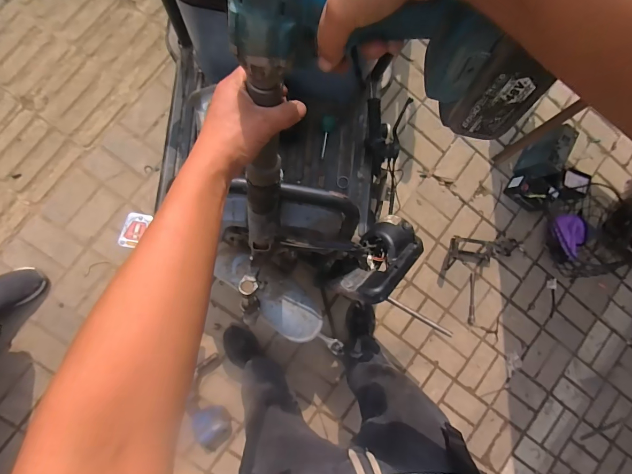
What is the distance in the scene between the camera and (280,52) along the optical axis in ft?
0.852

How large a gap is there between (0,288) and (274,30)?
125.0 cm

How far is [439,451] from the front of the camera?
1.685 ft

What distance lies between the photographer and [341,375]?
1.211m

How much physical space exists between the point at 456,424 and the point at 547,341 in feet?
1.667

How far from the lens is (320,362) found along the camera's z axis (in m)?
1.218

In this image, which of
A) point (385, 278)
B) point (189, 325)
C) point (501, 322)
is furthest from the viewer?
point (501, 322)

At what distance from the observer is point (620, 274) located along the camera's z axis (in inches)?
52.67

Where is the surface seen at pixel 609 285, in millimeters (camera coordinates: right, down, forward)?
(1194, 197, 1325)

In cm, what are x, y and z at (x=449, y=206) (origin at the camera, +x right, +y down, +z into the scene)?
(52.6, -11.9, 128.0)

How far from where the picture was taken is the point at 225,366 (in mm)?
1161

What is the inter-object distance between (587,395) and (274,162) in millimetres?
1683

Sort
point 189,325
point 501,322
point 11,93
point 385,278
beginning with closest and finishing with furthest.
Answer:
point 189,325 < point 385,278 < point 11,93 < point 501,322

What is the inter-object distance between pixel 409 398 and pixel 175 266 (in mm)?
576

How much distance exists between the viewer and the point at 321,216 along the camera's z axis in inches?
26.04

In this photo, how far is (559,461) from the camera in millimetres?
1330

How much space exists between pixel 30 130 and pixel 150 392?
127.2 cm

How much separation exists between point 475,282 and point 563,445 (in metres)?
0.774

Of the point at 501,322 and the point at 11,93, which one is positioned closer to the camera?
the point at 11,93

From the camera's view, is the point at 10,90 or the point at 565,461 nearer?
the point at 10,90

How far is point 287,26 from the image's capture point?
24.3cm

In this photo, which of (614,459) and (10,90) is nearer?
(10,90)

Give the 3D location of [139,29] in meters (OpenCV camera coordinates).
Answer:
(-0.608, -0.714, 1.121)
